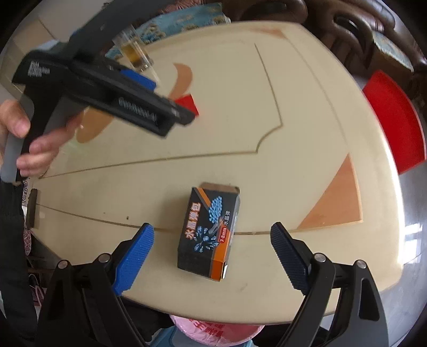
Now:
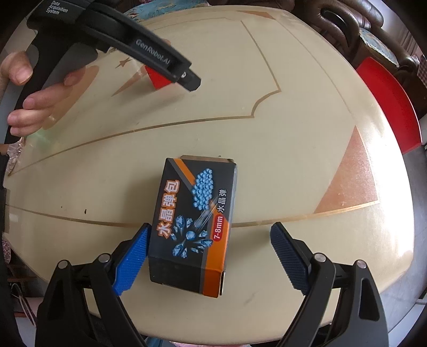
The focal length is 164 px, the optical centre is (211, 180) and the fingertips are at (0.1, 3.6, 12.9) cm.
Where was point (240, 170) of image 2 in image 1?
[244, 194]
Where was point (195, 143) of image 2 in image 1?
[212, 173]
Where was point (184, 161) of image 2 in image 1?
[204, 190]
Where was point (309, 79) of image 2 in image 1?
[311, 109]
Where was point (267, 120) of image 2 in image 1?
[268, 155]
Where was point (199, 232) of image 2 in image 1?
[211, 237]
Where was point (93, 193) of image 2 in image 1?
[133, 204]
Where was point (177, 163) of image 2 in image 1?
[199, 191]
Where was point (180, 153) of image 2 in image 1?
[201, 179]
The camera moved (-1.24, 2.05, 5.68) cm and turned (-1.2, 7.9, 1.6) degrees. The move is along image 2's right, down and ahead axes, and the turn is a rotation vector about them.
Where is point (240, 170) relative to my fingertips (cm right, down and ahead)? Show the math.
Same point in image 1: (244, 194)
Lens distortion: small
With the camera's turn undone = (244, 194) rotated by (1.2, -7.9, -1.6) degrees = (221, 190)
Disparity in y = 190 - 170 = 20 px
Pixels from centre = 190 - 180 = 10 px
Depth = (focal length × move down - pixels from centre × move ahead) / disparity = (164 × 2.05 - 10 × 5.68) / 20 = (336.2 - 56.8) / 20 = 279.4 / 20 = 14.0 cm
Right of the camera = (x - centre x) × depth / focal length = (240 - 211) × 14.0 / 164 = 2.5 cm
Down from the camera = (y - centre y) × depth / focal length = (170 - 180) × 14.0 / 164 = -0.9 cm
From the fingertips = (right, down, depth) - fingertips = (2.5, -0.9, 14.0) - (0.1, 3.6, 12.9) = (2.4, -4.5, 1.1) cm
Between the fingers? no
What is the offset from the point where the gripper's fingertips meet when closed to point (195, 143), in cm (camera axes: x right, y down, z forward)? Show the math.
Same point in image 1: (212, 173)
Lens distortion: small
With the camera's turn undone = (212, 173) rotated by (1.2, -7.9, -1.6) degrees = (189, 170)
Disparity in y = 170 - 143 = 27 px
Pixels from centre = 170 - 180 = -10 px
Depth = (focal length × move down - pixels from centre × move ahead) / disparity = (164 × 2.05 - (-10) × 5.68) / 27 = (336.2 - (-56.8)) / 27 = 393 / 27 = 14.6 cm
Right of the camera = (x - centre x) × depth / focal length = (195 - 211) × 14.6 / 164 = -1.4 cm
Down from the camera = (y - centre y) × depth / focal length = (143 - 180) × 14.6 / 164 = -3.3 cm
From the fingertips = (right, down, depth) - fingertips = (-1.4, -3.3, 14.6) - (0.1, 3.6, 12.9) = (-1.5, -6.9, 1.7) cm
Between the fingers? no
